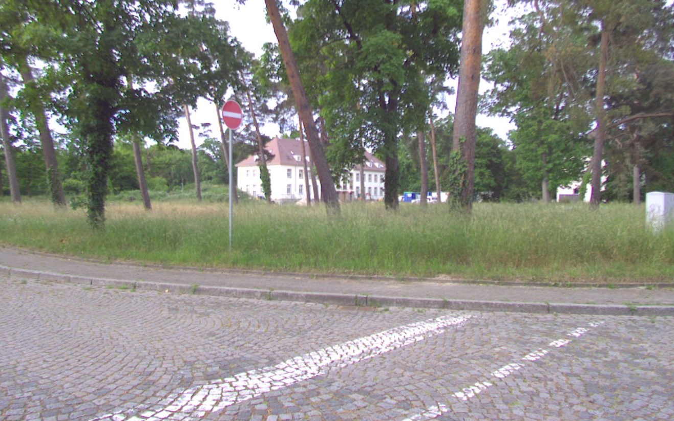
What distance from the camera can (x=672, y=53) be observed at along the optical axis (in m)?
10.9

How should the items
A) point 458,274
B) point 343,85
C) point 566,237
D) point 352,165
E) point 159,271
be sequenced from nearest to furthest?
point 458,274
point 159,271
point 566,237
point 343,85
point 352,165

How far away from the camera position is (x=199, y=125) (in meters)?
55.4

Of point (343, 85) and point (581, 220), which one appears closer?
point (581, 220)

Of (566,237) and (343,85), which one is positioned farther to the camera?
(343,85)

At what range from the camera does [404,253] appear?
31.4 feet

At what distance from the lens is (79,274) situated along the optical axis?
9239 mm

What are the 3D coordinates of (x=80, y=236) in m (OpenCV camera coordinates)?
(-6.37, 0.62, 12.31)

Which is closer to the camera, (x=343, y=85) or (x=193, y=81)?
(x=193, y=81)

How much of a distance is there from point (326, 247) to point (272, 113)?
5292 centimetres

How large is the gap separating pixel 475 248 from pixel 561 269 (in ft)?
4.77

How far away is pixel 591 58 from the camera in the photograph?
12.9 m

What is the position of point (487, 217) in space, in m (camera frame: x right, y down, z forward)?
(3.40, 0.14, 11.88)

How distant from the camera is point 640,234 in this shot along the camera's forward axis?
10284 millimetres

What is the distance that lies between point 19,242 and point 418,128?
17.9 m

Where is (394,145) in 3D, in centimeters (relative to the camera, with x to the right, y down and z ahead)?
(224, -249, 2017)

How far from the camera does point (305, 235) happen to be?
995cm

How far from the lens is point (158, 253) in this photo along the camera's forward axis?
10573 mm

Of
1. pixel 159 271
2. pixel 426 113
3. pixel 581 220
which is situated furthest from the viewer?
pixel 426 113

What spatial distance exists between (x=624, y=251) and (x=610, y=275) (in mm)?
928

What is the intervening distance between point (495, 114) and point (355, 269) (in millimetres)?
8005

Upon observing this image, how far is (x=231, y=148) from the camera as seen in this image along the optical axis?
58.7 m

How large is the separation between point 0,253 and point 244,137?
168ft
